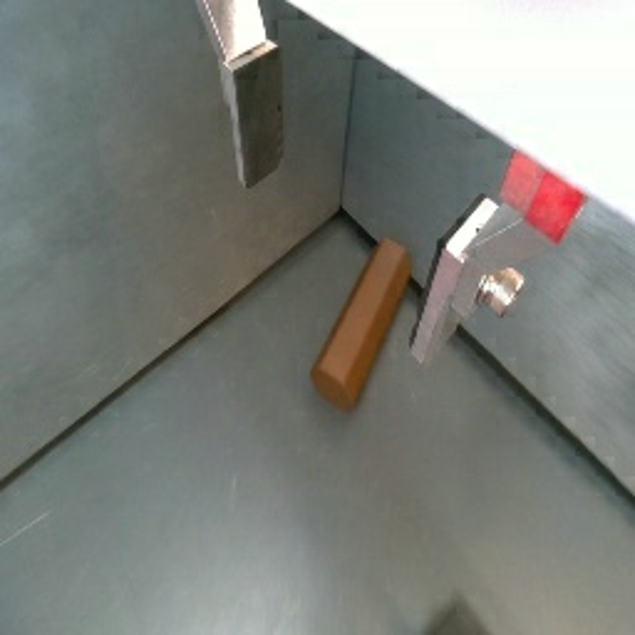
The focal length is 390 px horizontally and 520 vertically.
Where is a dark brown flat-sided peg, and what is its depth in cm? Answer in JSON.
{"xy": [341, 373], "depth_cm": 24.1}
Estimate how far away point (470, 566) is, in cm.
21.8
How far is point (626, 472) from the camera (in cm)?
22.7
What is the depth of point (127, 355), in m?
0.26
